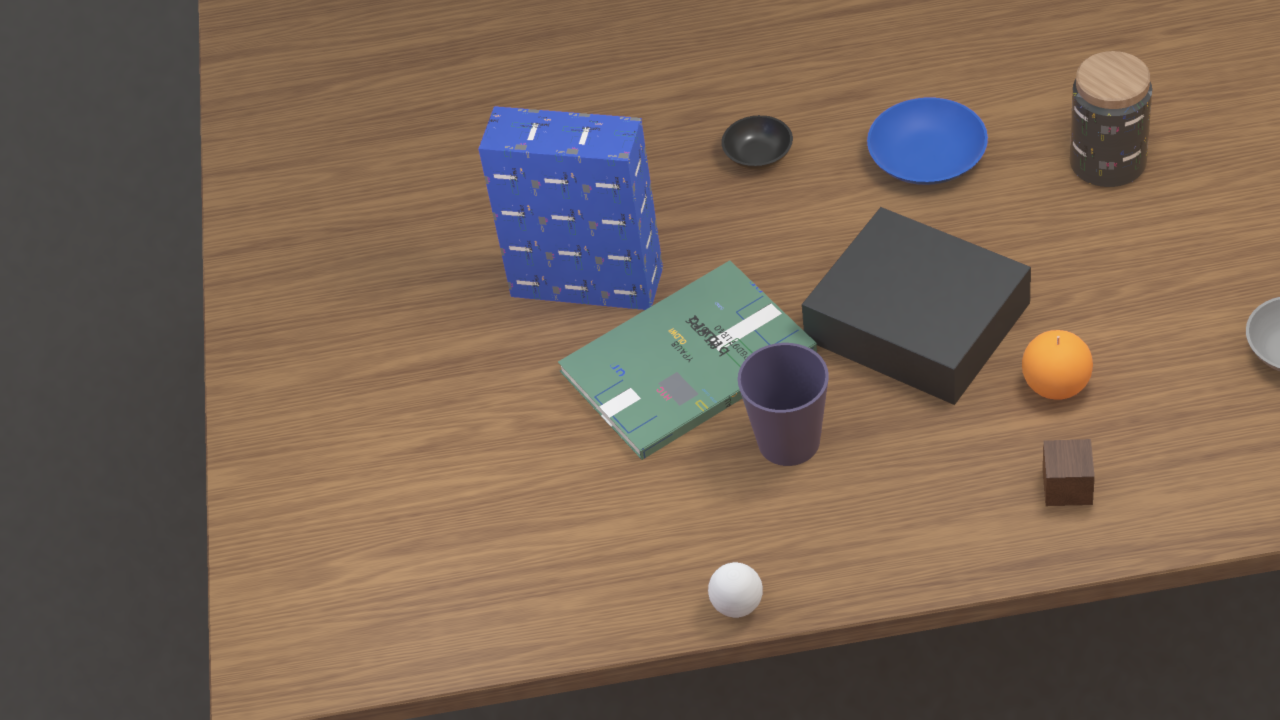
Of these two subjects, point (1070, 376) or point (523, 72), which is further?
point (523, 72)

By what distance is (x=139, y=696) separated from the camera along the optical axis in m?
3.046

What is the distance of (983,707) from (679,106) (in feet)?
2.708

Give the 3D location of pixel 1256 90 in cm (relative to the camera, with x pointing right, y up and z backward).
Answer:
(66.6, 29.1, -260.0)

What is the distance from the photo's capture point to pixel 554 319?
2492 mm

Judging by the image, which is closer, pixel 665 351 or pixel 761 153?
pixel 665 351

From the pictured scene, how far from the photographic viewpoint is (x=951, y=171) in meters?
2.563

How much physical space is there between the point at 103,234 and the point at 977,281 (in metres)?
1.659

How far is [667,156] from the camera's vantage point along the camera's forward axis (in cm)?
263.0

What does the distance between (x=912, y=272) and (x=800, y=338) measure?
0.130 m

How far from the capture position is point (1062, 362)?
90.90 inches

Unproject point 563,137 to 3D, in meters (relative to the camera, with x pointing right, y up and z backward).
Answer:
(-0.075, 0.217, -2.350)

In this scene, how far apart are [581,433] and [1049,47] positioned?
724mm

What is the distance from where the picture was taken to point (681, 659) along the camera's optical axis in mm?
2213

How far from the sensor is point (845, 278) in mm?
2411

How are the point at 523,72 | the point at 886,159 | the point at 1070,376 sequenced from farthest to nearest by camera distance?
the point at 523,72, the point at 886,159, the point at 1070,376

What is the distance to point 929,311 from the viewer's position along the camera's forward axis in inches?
93.34
